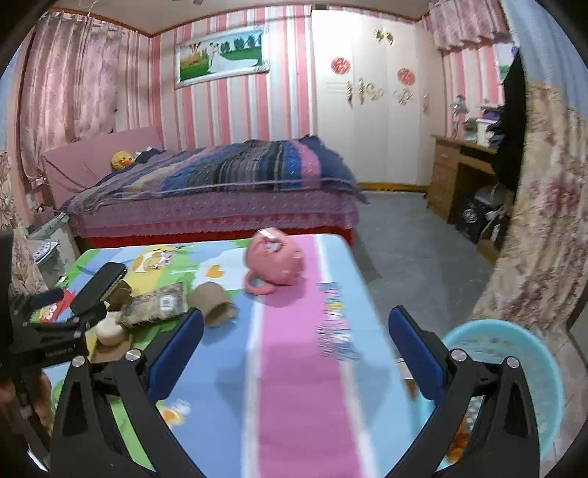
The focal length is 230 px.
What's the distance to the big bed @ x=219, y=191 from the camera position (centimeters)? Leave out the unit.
104.3

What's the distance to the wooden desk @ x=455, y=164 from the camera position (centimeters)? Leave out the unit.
142.4

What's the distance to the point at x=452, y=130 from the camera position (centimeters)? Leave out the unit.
179.6

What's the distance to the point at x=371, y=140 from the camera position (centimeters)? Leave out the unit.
217.7

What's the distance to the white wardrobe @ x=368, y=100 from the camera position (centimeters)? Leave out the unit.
196.5

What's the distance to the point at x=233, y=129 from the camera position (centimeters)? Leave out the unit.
267.1

